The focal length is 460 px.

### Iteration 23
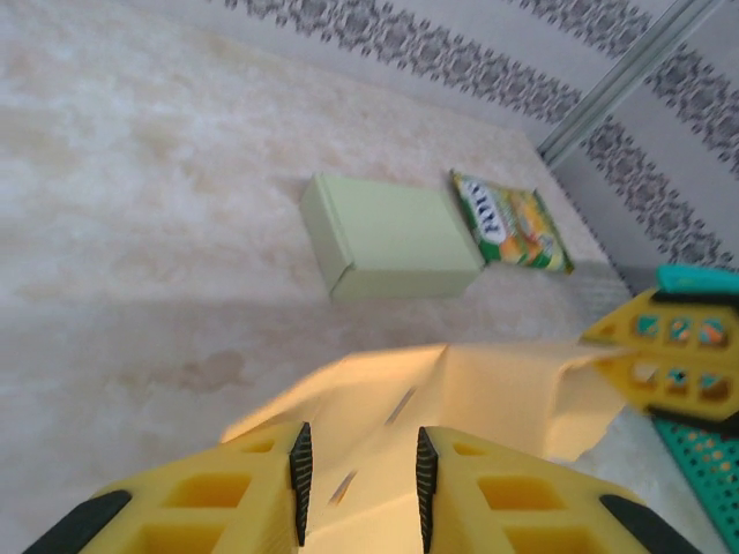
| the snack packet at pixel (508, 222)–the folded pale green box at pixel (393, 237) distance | 0.208 m |
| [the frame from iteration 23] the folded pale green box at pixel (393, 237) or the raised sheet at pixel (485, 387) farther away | The folded pale green box |

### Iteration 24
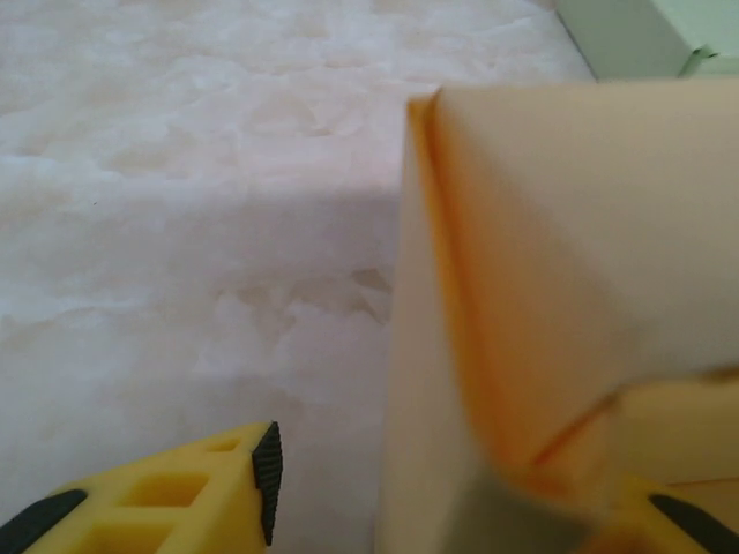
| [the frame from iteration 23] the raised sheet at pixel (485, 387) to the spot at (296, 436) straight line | 0.078 m |
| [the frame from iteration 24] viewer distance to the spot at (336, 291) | 0.144 m |
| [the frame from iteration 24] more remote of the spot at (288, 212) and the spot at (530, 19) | The spot at (530, 19) |
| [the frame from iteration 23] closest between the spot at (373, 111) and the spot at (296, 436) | The spot at (296, 436) |
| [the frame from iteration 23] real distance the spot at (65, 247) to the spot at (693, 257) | 0.761 m |
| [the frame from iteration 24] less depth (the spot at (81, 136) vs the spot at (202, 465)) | The spot at (202, 465) |
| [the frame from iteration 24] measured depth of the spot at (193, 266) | 0.147 m |
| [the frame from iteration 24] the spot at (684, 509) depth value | 0.061 m |
